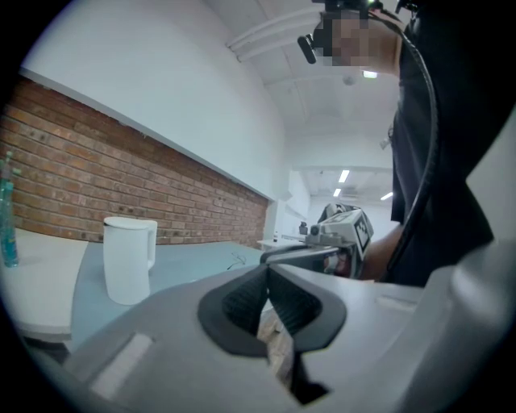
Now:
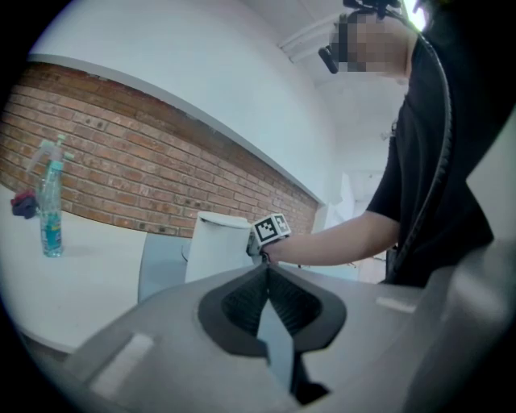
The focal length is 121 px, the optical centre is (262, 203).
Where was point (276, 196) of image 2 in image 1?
[217, 196]
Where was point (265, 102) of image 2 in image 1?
[200, 104]
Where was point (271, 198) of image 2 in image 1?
[211, 199]
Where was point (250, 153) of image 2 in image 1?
[184, 155]
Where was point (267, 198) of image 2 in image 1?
[206, 198]
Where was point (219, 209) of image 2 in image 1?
[153, 213]
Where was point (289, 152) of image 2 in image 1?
[226, 152]
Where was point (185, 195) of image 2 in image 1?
[118, 202]
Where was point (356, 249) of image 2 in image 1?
moved
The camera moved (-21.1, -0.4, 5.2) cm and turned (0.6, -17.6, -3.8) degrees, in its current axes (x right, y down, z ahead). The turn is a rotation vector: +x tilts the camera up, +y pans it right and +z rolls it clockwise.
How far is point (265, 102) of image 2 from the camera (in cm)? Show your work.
Match in image 1: (200, 104)
Lens distortion: too large to triangulate
Depth: about 78.2 cm
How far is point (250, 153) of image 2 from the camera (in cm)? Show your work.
Match in image 1: (184, 155)
Lens distortion: too large to triangulate
Depth: about 91.3 cm
